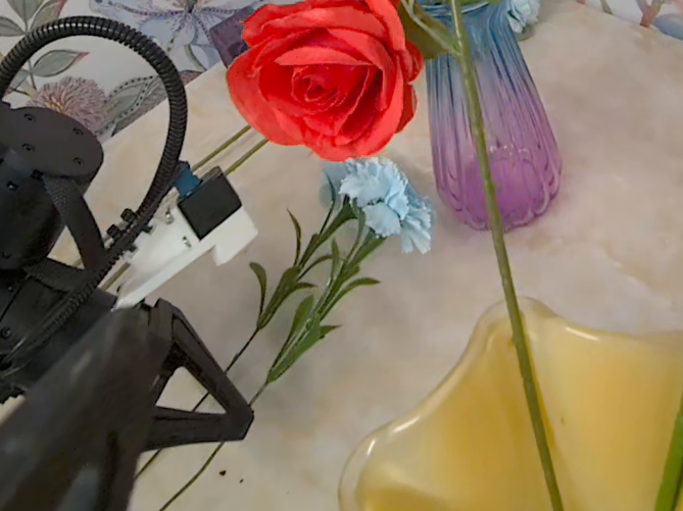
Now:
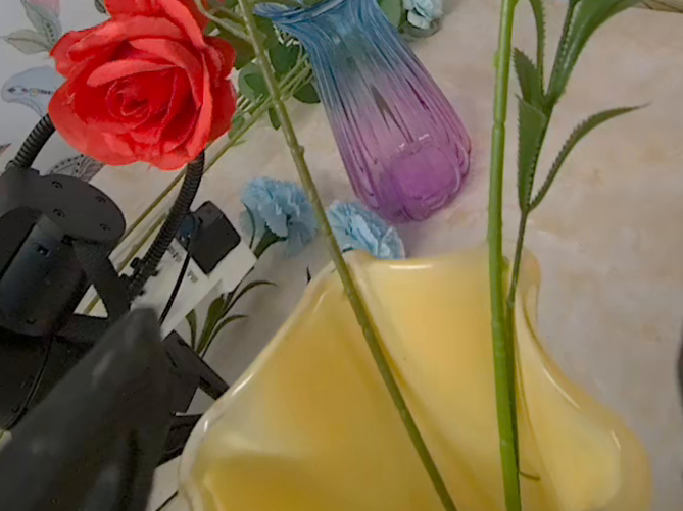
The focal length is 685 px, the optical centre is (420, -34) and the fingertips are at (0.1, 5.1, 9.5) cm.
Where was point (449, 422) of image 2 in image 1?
[589, 496]
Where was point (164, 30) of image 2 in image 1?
[370, 26]
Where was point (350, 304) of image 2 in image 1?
[516, 353]
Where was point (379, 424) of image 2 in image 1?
[519, 482]
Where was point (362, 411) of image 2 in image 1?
[507, 466]
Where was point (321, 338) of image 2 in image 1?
[486, 384]
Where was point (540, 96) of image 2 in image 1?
out of view
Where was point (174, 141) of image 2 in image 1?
[348, 136]
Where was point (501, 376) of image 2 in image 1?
[672, 474]
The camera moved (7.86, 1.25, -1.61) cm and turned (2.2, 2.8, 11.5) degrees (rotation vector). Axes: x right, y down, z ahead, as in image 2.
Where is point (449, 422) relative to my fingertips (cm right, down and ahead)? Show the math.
Same point in image 1: (589, 496)
Lens distortion: small
Corrected for the turn = (589, 496) rotated by (-2.2, -2.8, -11.5) degrees = (664, 489)
Disparity in x = 664 - 449 = 215 px
Pixels from centre = 664 - 420 = 244 px
Depth = (focal length * move right - pixels from centre * move ahead) / disparity = (685 * 7.86 - 244 * (-1.61)) / 215 = (5384.1 - (-392.84)) / 215 = 5776.94 / 215 = 26.9 cm
Right of the camera ≈ 1.2 cm
Down from the camera ≈ 16.8 cm
Offset = (right, down, depth) - fingertips = (1.2, 16.8, 26.9) - (0.1, 5.1, 9.5) = (1.1, 11.7, 17.4) cm
Between the fingers? no
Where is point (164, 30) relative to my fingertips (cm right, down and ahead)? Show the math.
Same point in image 1: (370, 26)
Lens distortion: small
Corrected for the turn = (370, 26) rotated by (-2.2, -2.8, -11.5) degrees = (352, 65)
Disparity in x = 352 - 164 = 188 px
Pixels from centre = 352 - 420 = -68 px
Depth = (focal length * move right - pixels from centre * move ahead) / disparity = (685 * 7.86 - (-68) * (-1.61)) / 188 = (5384.1 - 109.48) / 188 = 5274.62 / 188 = 28.1 cm
Right of the camera ≈ -10.4 cm
Down from the camera ≈ 2.4 cm
Offset = (right, down, depth) - fingertips = (-10.4, 2.4, 28.1) - (0.1, 5.1, 9.5) = (-10.5, -2.7, 18.6) cm
Between the fingers? no
